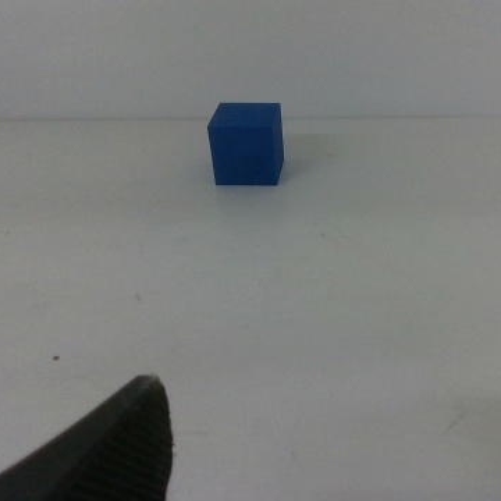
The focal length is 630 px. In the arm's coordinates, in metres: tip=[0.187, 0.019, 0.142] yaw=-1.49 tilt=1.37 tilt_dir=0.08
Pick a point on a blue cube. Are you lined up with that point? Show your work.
Blue cube: at (247, 142)
Going straight down, the gripper lands: below the picture
Error right in the picture ≈ -0.072 m
Error up in the picture ≈ 0.380 m
Picture right, in the arm's axes = (cos(yaw), sin(yaw)) = (cos(-1.49), sin(-1.49)) = (0.081, -0.997)
Picture up, in the arm's axes = (-sin(yaw), cos(yaw)) = (0.997, 0.081)
Move = error right × picture right + error up × picture up = -0.072 × (0.081, -0.997) + 0.380 × (0.997, 0.081) = (0.373, 0.103) m
Target = tip + move = (0.187, 0.019) + (0.373, 0.103) = (0.560, 0.122) m
Length of the move = √(0.373² + 0.103²) = 0.387 m
Lined up (within 0.02 m)? 0.387 ≥ 0.02, so no
